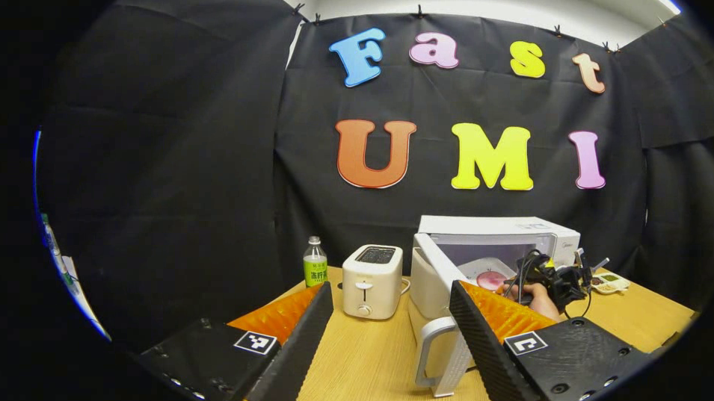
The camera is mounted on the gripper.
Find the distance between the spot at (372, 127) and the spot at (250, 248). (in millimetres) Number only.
710
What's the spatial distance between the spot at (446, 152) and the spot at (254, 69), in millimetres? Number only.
869
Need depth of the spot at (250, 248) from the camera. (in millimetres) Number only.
842
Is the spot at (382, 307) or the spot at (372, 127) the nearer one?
spot at (382, 307)
